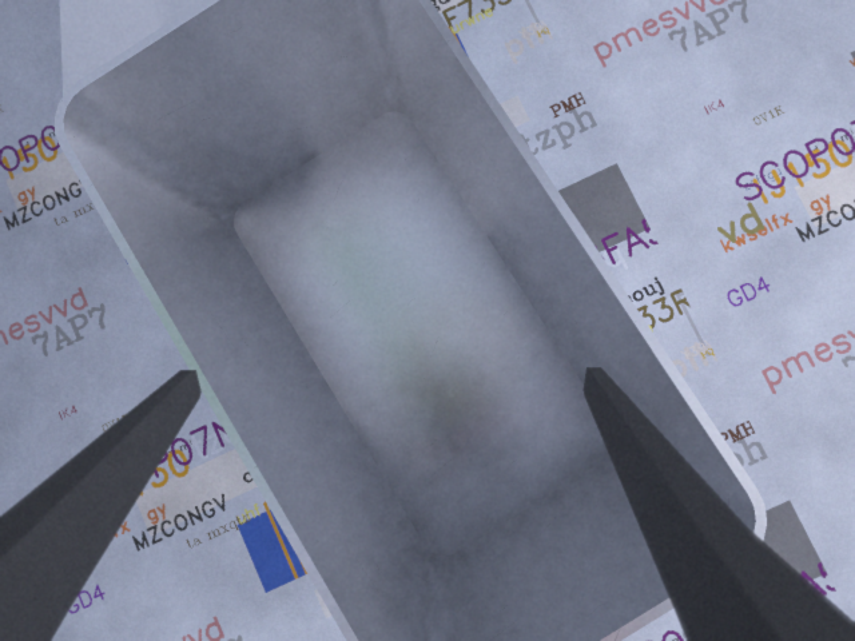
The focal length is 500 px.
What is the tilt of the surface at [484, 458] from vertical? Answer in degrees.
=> 90
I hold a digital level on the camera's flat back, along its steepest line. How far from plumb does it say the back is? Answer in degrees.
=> 85
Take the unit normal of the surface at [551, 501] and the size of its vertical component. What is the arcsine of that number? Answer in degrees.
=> 1
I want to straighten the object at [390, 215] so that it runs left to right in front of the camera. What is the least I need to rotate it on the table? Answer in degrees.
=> 58
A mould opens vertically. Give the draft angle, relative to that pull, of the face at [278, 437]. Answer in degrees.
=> 0
